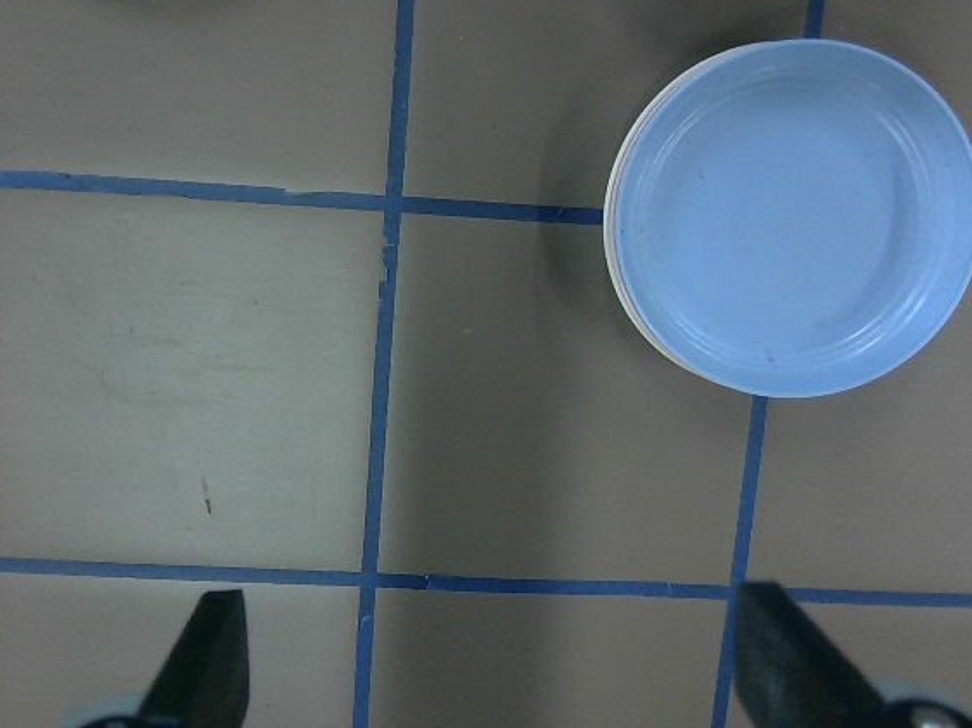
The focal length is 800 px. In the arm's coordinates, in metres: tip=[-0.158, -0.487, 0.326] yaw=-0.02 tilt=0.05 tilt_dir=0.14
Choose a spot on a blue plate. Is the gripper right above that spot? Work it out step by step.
Blue plate: at (792, 192)
Spot straight below the gripper: (418, 353)
Gap right in the picture ≈ 0.227 m
Gap up in the picture ≈ 0.092 m
Picture right, in the arm's axes = (cos(yaw), sin(yaw)) = (cos(-0.02), sin(-0.02)) = (1.000, -0.020)
Picture up, in the arm's axes = (-sin(yaw), cos(yaw)) = (0.020, 1.000)
Move = gap right * picture right + gap up * picture up = 0.227 * (1.000, -0.020) + 0.092 * (0.020, 1.000) = (0.229, 0.087) m
Target = tip + move = (-0.158, -0.487) + (0.229, 0.087) = (0.071, -0.400) m
Length of the move = sqrt(0.229^2 + 0.087^2) = 0.245 m
Lined up (within 0.02 m)? 0.245 >= 0.02, so no
